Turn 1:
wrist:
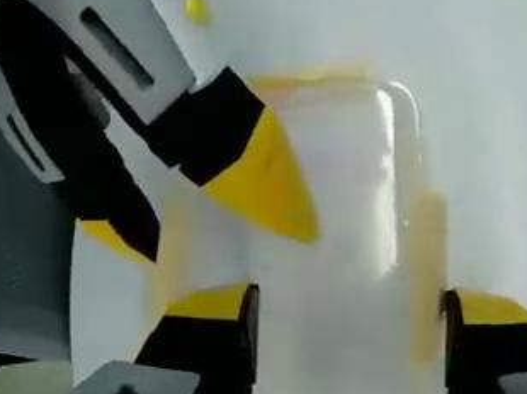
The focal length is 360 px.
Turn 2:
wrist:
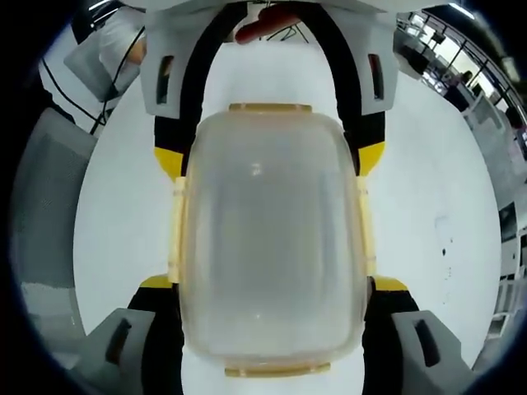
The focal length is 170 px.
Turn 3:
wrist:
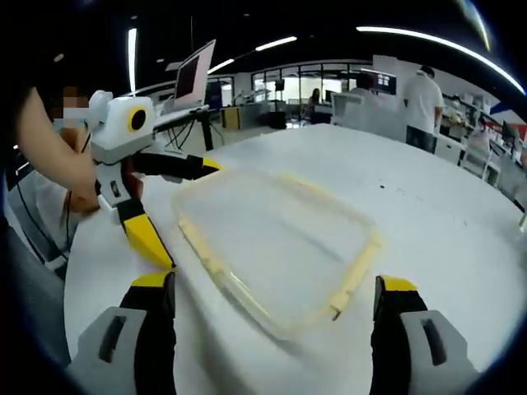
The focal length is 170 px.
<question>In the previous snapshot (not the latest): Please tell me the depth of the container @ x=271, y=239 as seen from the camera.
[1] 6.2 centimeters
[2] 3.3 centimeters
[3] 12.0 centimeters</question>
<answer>3</answer>
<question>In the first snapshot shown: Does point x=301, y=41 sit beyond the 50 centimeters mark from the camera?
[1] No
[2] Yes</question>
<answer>1</answer>
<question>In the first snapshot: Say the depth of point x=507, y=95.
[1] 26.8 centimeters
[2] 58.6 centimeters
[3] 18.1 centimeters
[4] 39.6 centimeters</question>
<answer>3</answer>
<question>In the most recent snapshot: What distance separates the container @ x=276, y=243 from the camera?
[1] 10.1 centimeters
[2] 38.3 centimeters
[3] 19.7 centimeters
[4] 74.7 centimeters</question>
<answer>3</answer>
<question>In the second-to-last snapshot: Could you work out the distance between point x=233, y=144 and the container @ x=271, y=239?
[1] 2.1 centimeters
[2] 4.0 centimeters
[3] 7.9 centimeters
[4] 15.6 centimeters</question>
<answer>3</answer>
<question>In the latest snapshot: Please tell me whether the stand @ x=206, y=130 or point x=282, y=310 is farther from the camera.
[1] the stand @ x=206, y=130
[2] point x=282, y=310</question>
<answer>1</answer>
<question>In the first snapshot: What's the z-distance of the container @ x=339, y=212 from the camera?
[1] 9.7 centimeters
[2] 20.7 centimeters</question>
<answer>2</answer>
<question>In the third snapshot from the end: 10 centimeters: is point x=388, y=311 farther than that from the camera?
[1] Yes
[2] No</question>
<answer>1</answer>
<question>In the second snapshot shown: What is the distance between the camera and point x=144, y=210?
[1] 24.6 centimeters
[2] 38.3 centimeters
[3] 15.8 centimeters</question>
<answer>3</answer>
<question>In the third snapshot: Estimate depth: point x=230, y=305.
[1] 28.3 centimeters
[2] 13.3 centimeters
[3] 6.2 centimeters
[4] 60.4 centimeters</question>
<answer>2</answer>
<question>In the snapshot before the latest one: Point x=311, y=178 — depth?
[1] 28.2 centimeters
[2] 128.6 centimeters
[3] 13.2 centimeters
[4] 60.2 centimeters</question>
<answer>3</answer>
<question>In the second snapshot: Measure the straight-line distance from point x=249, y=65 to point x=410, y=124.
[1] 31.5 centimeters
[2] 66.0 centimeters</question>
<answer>1</answer>
